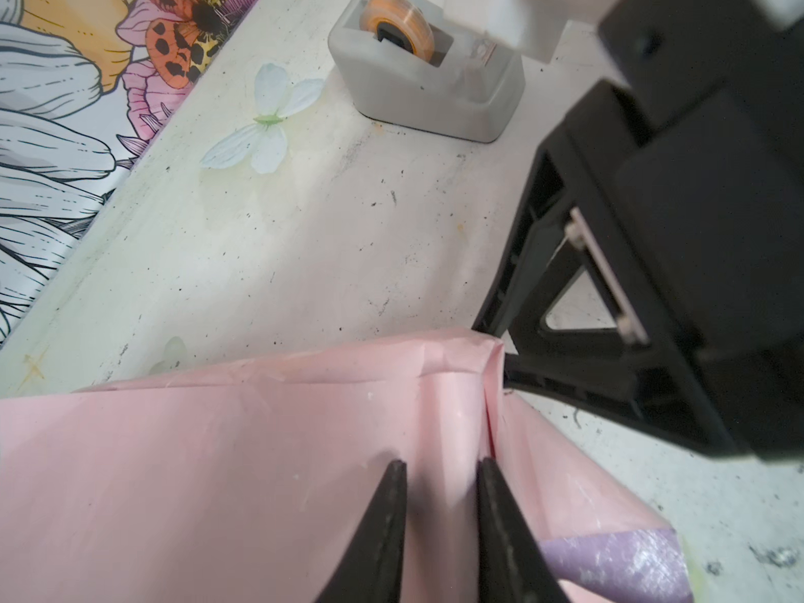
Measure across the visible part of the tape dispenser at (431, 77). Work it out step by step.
Physical span ≈ 12.1 cm
Edge pixels: (335, 24), (508, 121)
Span in the image = √((508 - 335)² + (121 - 24)²) = 198 px
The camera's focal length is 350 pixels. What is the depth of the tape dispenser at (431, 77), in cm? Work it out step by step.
Depth = focal length × physical span / span in the image = 350 × 12.1 / 198 = 21.4 cm
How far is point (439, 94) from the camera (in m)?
0.203
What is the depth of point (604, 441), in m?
0.152
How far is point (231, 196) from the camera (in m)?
0.268
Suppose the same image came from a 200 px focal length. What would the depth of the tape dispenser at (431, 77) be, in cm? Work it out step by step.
Depth = focal length × physical span / span in the image = 200 × 12.1 / 198 = 12.2 cm
